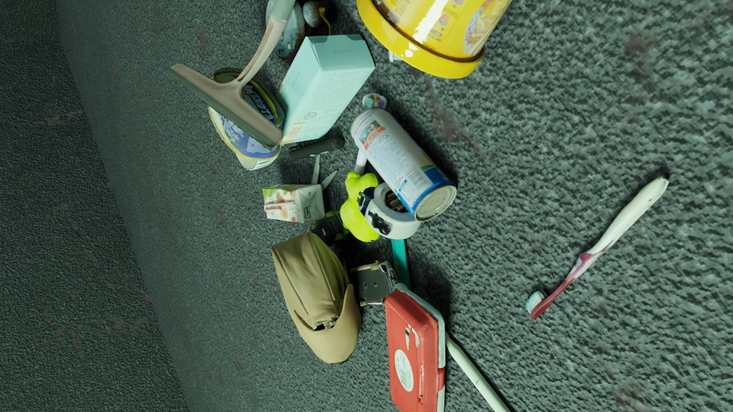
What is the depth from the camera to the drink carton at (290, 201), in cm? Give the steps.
Opposite edges: (263, 204), (323, 203)
Actual span across the view ~ 9.2 cm
Span in the image = sqrt((323 - 263)**2 + (204 - 203)**2) = 60 px
Focal length ~ 530 px
Distance = focal length * actual span / span in the image = 530 * 9.2 / 60 = 81.3 cm
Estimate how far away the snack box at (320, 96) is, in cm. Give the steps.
Opposite edges: (360, 35), (281, 142)
Actual span across the view ~ 16.8 cm
Span in the image = sqrt((360 - 281)**2 + (142 - 35)**2) = 133 px
Distance = focal length * actual span / span in the image = 530 * 16.8 / 133 = 66.9 cm
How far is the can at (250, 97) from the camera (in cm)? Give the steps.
Opposite edges: (240, 69), (240, 155)
Actual span across the view ~ 11.0 cm
Span in the image = 155 - 69 = 86 px
Distance = focal length * actual span / span in the image = 530 * 11.0 / 86 = 67.8 cm
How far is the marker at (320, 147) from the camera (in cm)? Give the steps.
Opposite edges: (288, 154), (345, 140)
Actual span across the view ~ 8.3 cm
Span in the image = sqrt((345 - 288)**2 + (154 - 140)**2) = 59 px
Distance = focal length * actual span / span in the image = 530 * 8.3 / 59 = 74.6 cm
